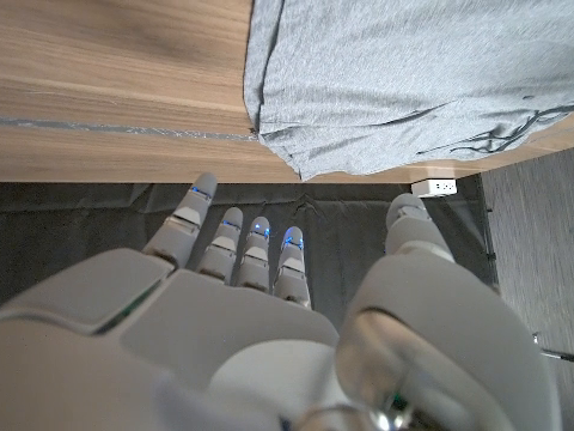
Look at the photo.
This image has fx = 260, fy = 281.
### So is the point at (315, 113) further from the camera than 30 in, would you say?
no

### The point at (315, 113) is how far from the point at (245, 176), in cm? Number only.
32.7

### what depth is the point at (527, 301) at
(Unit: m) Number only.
1.527

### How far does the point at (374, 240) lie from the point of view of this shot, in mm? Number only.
852

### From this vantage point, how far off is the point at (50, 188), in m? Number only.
0.509

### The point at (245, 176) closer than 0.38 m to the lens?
no

